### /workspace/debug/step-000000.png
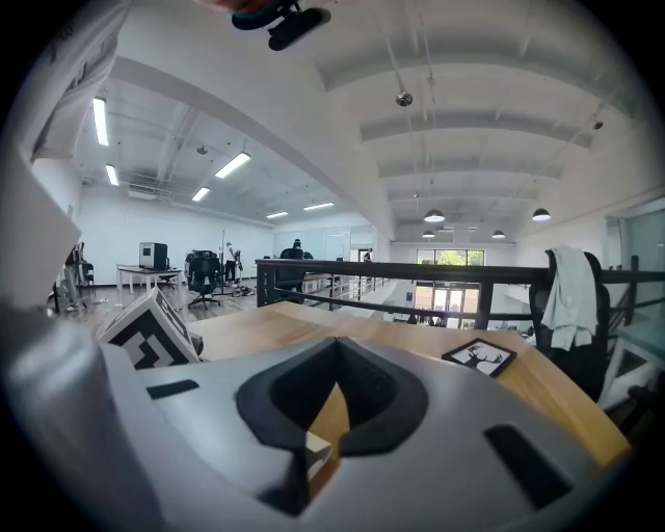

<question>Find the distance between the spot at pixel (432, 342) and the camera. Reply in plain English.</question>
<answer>The depth at the spot at pixel (432, 342) is 44 centimetres.</answer>
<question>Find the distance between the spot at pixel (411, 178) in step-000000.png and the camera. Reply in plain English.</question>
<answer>The spot at pixel (411, 178) in step-000000.png is at a depth of 384 centimetres.</answer>
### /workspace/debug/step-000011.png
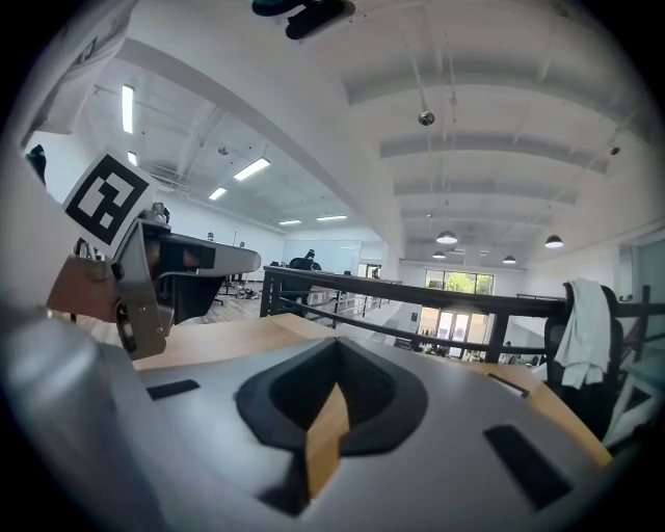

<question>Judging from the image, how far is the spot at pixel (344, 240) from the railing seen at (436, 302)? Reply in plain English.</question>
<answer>The distance from the spot at pixel (344, 240) to the railing seen at (436, 302) is 479 centimetres.</answer>
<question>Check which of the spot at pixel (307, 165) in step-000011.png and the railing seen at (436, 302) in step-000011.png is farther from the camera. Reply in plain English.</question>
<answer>Looking at the spot at pixel (307, 165) in step-000011.png and the railing seen at (436, 302) in step-000011.png, the one further back is the spot at pixel (307, 165) in step-000011.png.</answer>
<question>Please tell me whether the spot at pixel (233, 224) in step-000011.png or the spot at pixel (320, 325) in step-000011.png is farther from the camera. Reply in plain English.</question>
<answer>Of the pair the spot at pixel (233, 224) in step-000011.png and the spot at pixel (320, 325) in step-000011.png, the one farther out is the spot at pixel (233, 224) in step-000011.png.</answer>
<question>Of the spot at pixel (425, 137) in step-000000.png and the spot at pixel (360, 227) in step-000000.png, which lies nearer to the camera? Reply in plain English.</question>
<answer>Comparing the spot at pixel (425, 137) in step-000000.png and the spot at pixel (360, 227) in step-000000.png, the smaller distance from the camera belongs to the spot at pixel (425, 137) in step-000000.png.</answer>
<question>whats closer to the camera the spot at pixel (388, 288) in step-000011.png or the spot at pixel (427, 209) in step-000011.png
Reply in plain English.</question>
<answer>Out of the spot at pixel (388, 288) in step-000011.png and the spot at pixel (427, 209) in step-000011.png, closest to the camera is the spot at pixel (388, 288) in step-000011.png.</answer>
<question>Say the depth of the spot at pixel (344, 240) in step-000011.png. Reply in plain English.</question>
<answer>The estimated depth of the spot at pixel (344, 240) in step-000011.png from the camera is 533 centimetres.</answer>
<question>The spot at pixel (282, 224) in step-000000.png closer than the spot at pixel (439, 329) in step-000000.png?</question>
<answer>No</answer>
